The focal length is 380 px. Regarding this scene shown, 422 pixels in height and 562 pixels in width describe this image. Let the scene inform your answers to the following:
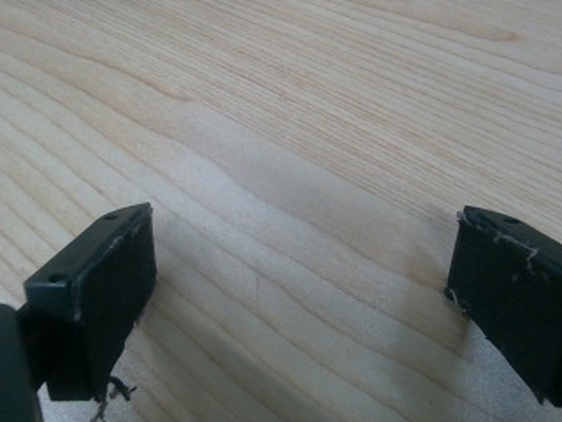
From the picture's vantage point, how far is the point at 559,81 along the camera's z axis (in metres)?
0.14

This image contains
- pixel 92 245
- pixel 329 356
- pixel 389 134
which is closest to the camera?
pixel 92 245

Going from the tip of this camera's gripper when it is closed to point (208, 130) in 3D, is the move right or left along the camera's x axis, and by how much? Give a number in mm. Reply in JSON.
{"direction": "left", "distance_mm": 28}

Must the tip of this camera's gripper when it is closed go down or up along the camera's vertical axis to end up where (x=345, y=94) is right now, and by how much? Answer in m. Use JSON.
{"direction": "up", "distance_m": 0.047}

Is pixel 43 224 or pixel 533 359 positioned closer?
pixel 533 359

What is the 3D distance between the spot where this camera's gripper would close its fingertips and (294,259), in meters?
0.01

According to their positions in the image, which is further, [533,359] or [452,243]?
[452,243]

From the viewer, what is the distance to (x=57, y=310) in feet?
0.19

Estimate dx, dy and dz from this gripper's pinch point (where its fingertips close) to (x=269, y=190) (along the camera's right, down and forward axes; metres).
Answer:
(-0.007, -0.012, 0.003)

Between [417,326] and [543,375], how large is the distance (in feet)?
0.11

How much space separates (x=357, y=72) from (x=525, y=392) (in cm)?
10.9

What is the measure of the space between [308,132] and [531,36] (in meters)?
0.10

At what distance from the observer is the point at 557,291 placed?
0.06m

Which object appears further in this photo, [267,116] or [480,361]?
[267,116]

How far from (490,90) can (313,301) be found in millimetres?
101

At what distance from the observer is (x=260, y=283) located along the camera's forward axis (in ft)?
0.34

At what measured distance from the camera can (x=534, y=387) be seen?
70 millimetres

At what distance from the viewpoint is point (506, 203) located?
0.12 m

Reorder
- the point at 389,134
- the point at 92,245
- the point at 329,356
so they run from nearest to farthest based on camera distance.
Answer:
the point at 92,245, the point at 329,356, the point at 389,134

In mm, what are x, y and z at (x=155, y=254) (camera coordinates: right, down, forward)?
(-35, 12, 104)

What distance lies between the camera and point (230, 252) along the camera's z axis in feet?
0.35

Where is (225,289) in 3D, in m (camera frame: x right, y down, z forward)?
(-0.015, 0.021, 0.101)

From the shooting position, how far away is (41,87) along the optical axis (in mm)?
131

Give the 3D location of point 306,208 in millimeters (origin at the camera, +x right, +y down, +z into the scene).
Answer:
(7, -1, 113)

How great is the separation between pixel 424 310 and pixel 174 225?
71 millimetres

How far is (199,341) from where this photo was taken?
9.4 centimetres
